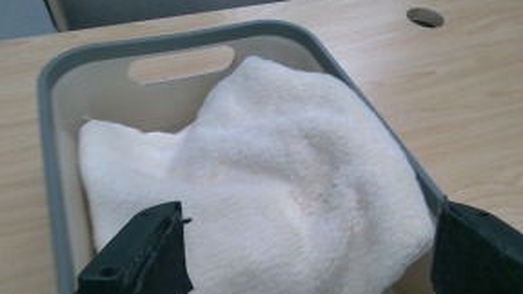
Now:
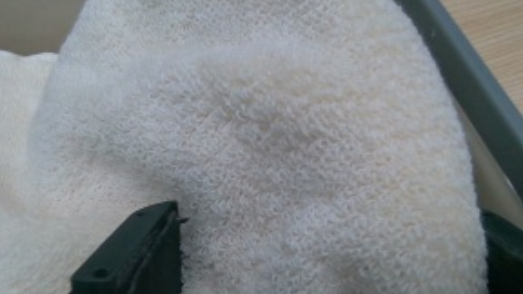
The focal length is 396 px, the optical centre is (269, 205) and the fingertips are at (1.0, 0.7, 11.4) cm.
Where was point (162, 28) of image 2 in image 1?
[262, 112]
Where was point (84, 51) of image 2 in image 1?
[217, 121]
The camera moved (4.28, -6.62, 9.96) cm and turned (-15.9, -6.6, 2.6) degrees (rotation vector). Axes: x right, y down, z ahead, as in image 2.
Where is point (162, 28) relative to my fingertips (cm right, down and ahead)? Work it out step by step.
Match in image 1: (262, 112)
Lens distortion: small
Without the rotation = (262, 112) rotated by (15.9, 6.6, -2.6) degrees = (302, -17)
Disparity in x = 302 − 162 = 140 px
Pixels from centre = 302 − 269 = 33 px
Depth = (focal length × move right − pixels from centre × move ahead) ÷ disparity = (396 × 4.28 − 33 × 9.96) ÷ 140 = (1694.88 − 328.68) ÷ 140 = 1366.2 ÷ 140 = 9.8 cm
Right of the camera = (x − centre x) × depth ÷ focal length = (162 − 269) × 9.8 ÷ 396 = -2.6 cm
Down from the camera = (y − centre y) × depth ÷ focal length = (28 − 205) × 9.8 ÷ 396 = -4.4 cm
From the fingertips = (right, down, depth) − fingertips = (-2.6, -4.4, 9.8) − (1.0, 0.7, 11.4) = (-3.6, -5.1, -1.6) cm
Would the fingertips close on that exact spot? no
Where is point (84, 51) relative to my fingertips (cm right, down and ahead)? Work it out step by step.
Match in image 1: (217, 121)
Lens distortion: small
Without the rotation = (217, 121) rotated by (15.9, 6.6, -2.6) degrees = (253, -1)
Disparity in x = 253 − 84 = 169 px
Pixels from centre = 253 − 269 = -16 px
Depth = (focal length × move right − pixels from centre × move ahead) ÷ disparity = (396 × 4.28 − (-16) × 9.96) ÷ 169 = (1694.88 − (-159.36)) ÷ 169 = 1854.24 ÷ 169 = 11.0 cm
Right of the camera = (x − centre x) × depth ÷ focal length = (84 − 269) × 11.0 ÷ 396 = -5.1 cm
Down from the camera = (y − centre y) × depth ÷ focal length = (51 − 205) × 11.0 ÷ 396 = -4.3 cm
From the fingertips = (right, down, depth) − fingertips = (-5.1, -4.3, 11.0) − (1.0, 0.7, 11.4) = (-6.1, -5.0, -0.4) cm
Would the fingertips close on that exact spot? no
